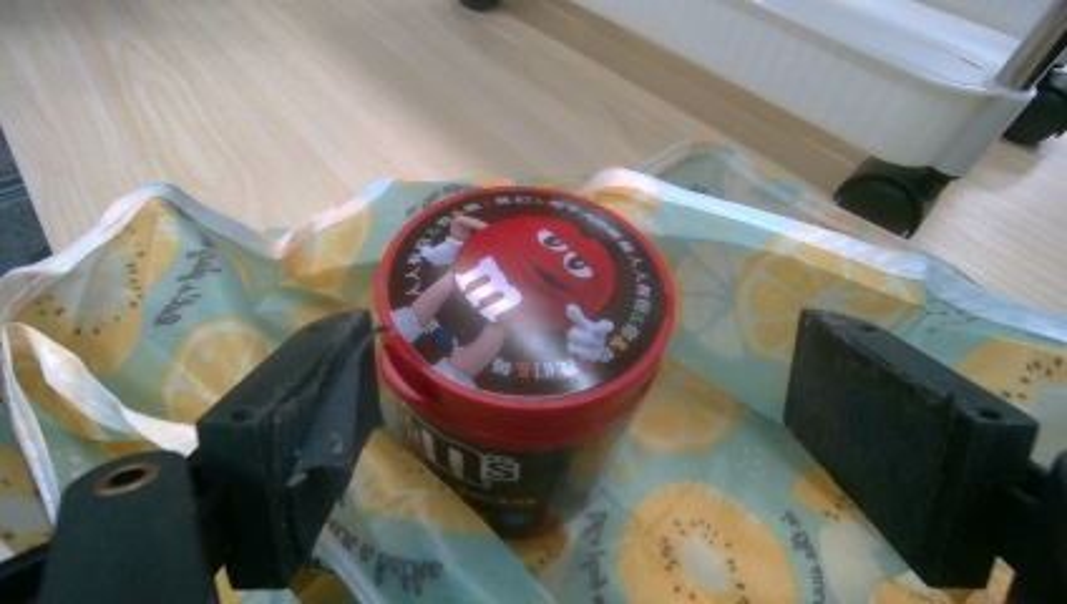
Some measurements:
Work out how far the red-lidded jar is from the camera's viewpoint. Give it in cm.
11.4 cm
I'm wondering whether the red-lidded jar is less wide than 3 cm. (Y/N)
N
